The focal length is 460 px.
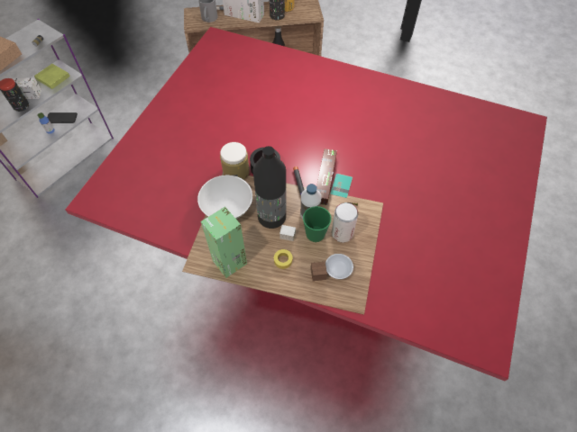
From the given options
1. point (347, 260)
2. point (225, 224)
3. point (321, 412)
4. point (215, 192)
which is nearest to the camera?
point (225, 224)

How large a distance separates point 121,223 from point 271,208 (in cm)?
47.8

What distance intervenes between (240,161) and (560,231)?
6.325 feet

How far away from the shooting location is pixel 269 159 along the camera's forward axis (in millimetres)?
1167

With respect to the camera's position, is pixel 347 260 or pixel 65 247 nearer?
pixel 347 260

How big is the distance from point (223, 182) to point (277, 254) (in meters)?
0.300

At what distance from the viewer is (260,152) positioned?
1508 mm

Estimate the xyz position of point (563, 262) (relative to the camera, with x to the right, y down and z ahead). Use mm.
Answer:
(1406, 238, 2367)

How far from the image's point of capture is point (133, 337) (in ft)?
7.067

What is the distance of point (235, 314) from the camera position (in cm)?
221.4

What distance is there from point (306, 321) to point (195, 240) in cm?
99.3

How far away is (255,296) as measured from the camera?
2263 mm

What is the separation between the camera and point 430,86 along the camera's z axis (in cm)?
173.5

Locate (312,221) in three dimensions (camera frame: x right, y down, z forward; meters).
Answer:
(0.071, 0.018, 1.381)

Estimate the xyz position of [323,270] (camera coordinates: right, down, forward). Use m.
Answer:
(0.096, 0.151, 1.282)

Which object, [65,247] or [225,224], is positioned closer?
[225,224]

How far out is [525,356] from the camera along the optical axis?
2110mm

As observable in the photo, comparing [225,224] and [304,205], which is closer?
[225,224]

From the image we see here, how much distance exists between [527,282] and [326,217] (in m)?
1.489

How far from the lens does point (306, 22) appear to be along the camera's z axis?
2.011 meters

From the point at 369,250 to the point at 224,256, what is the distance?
16.95 inches

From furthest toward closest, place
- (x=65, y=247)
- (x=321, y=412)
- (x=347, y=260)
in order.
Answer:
(x=65, y=247) → (x=321, y=412) → (x=347, y=260)

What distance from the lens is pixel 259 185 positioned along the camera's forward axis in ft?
4.031
